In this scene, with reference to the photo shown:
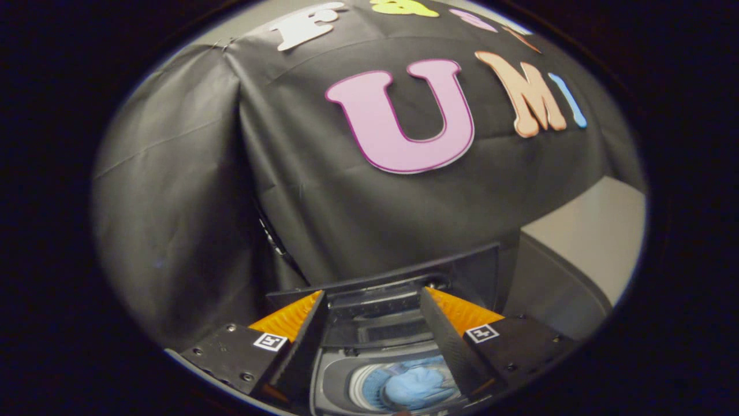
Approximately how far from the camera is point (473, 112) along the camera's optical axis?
1.079ft

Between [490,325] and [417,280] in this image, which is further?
[417,280]

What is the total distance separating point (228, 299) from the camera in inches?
8.96

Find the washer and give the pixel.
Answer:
(332, 387)

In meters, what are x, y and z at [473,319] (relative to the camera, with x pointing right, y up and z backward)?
(0.058, -0.070, -0.084)

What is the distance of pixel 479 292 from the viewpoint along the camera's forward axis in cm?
23.1

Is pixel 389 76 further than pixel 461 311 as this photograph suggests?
Yes

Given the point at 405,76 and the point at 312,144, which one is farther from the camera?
the point at 312,144

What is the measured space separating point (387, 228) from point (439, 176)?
192mm

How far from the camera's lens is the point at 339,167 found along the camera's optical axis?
42.7cm

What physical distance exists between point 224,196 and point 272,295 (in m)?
0.234

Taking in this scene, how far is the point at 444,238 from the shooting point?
46.7 centimetres

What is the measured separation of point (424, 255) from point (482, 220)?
190 mm

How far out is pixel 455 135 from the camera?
364 millimetres

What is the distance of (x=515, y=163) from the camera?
0.367 meters

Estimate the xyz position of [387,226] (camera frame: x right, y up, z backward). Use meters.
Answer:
(0.031, -0.030, -0.469)

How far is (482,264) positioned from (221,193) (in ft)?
1.519

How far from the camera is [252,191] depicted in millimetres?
368
